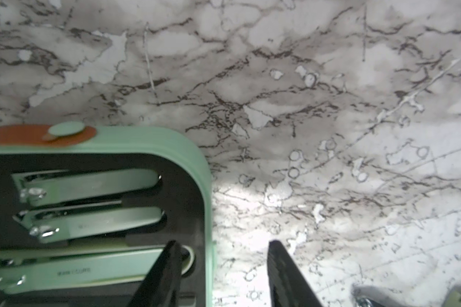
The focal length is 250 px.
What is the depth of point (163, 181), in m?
0.095
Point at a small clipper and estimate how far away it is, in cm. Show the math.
Location: (53, 186)
Endpoints: (17, 190), (159, 178)
Span in the image = √((159 - 17)² + (190 - 178)²) = 143 px
True span ≈ 5.3 cm
Distance from the camera = focal length × true span / span in the image = 250 × 5.3 / 143 = 9.3 cm
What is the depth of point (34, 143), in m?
0.084
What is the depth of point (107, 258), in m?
0.103
